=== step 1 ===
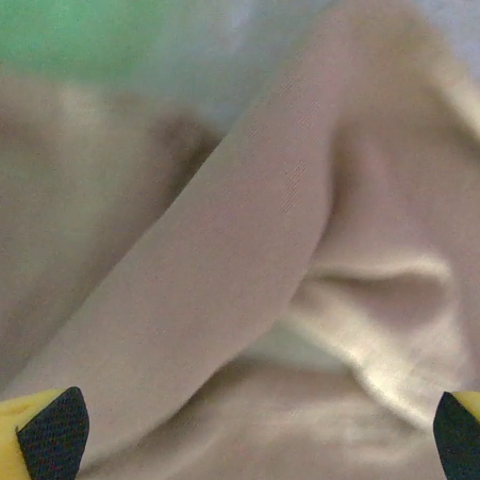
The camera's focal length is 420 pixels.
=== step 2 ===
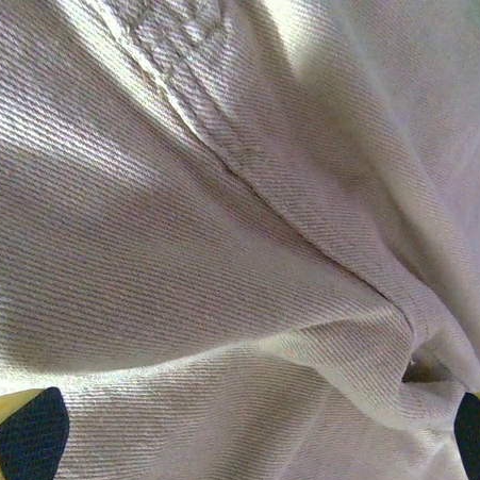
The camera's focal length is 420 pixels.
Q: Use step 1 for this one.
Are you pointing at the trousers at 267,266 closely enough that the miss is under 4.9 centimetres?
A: Yes
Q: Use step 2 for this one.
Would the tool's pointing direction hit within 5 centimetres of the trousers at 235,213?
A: Yes
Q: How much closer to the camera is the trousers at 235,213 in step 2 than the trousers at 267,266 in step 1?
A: 4.9 centimetres
